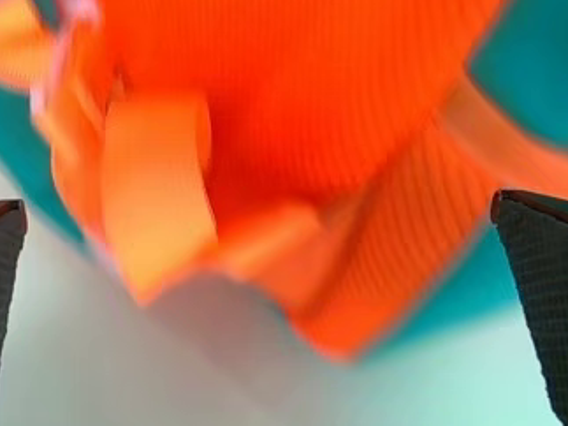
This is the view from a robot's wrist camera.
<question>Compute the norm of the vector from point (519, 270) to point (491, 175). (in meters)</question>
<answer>0.021 m</answer>
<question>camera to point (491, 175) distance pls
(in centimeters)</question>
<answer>12.0 cm</answer>
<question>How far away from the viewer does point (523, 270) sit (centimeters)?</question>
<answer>10.4 cm</answer>
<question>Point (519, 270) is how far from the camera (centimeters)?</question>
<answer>10.4 cm</answer>
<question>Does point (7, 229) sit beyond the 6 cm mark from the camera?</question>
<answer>Yes</answer>
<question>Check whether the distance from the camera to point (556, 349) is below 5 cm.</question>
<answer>No</answer>
